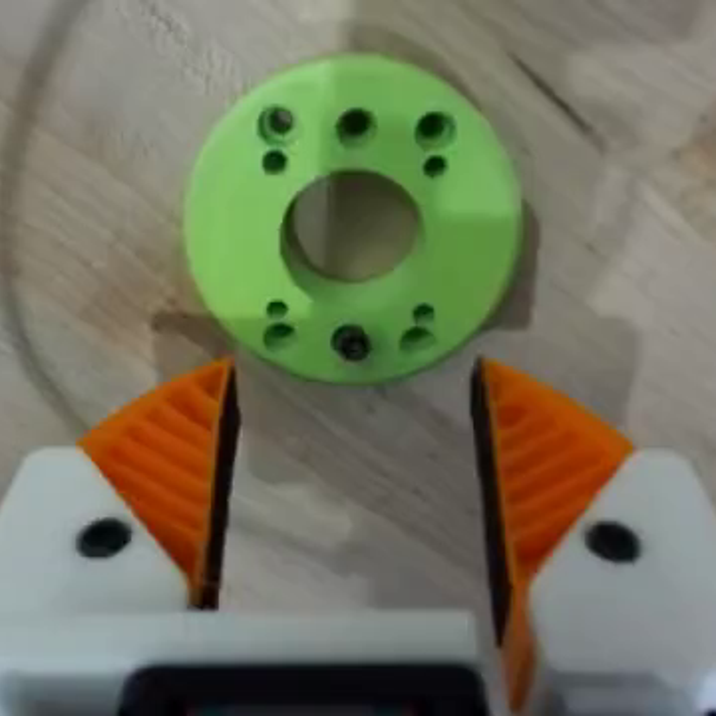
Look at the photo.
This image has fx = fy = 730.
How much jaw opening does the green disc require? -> 0.086m
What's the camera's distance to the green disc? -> 0.181m
